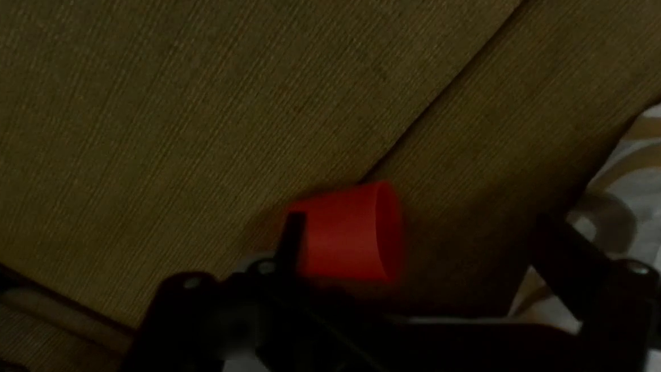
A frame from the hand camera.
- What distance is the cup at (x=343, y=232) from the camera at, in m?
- Roughly 0.298 m.
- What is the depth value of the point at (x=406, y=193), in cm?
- Depth: 34.2 cm.
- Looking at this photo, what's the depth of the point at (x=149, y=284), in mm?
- 387 mm or so.
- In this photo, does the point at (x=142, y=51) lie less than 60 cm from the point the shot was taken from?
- yes
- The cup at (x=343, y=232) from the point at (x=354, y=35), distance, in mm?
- They're about 138 mm apart.
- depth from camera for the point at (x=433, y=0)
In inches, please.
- Depth: 10.9 in.
